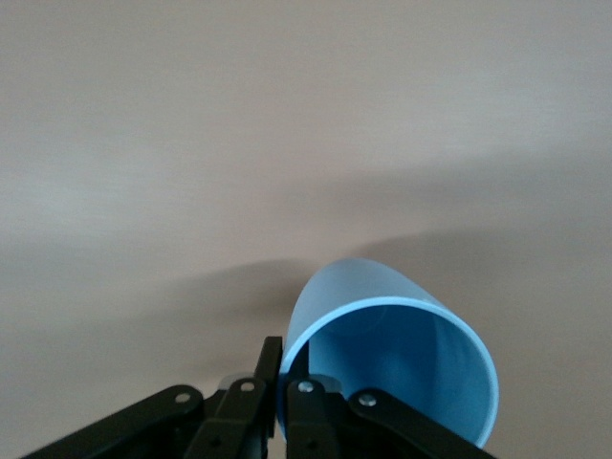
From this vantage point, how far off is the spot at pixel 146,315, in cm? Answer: about 27.4 cm
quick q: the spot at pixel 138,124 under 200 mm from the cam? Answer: no
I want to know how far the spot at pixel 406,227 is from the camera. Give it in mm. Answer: about 284 mm
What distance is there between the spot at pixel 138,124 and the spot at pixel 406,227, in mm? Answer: about 208 mm
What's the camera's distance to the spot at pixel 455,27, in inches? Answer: about 10.6 in
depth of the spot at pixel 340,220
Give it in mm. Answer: about 278 mm
